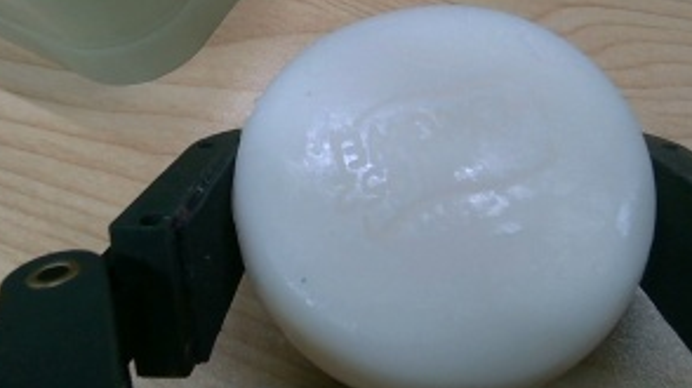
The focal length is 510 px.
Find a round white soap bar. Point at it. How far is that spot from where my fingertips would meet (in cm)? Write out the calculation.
Where the fingertips would meet: pixel (428, 173), depth ≈ 11.2 cm
Round white soap bar: pixel (446, 191), depth ≈ 6.6 cm
Ahead = object depth - fingertip depth = 6.6 - 11.2 = -4.6 cm
Right of the fingertips ≈ -0.1 cm
Down from the fingertips ≈ 0.0 cm
Straight-line distance = sqrt(ahead^2 + right^2 + down^2) = sqrt((-4.6)^2 + (-0.1)^2 + 0.0^2) = 4.6 cm
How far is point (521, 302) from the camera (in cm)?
6.0
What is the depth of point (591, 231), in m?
0.06
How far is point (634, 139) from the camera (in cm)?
7.3
